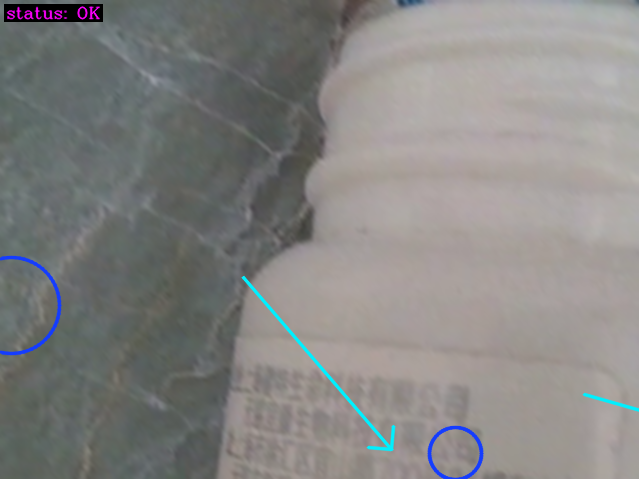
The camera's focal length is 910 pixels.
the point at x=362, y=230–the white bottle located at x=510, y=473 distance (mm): 20
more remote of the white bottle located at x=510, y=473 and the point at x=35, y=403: point at x=35, y=403
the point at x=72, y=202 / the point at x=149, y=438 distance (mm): 34
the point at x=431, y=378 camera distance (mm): 54
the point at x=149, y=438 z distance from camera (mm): 129
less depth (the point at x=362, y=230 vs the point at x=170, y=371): point at x=362, y=230
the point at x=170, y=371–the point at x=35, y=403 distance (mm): 19
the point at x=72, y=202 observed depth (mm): 126
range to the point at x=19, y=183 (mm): 126
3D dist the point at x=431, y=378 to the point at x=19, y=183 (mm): 86
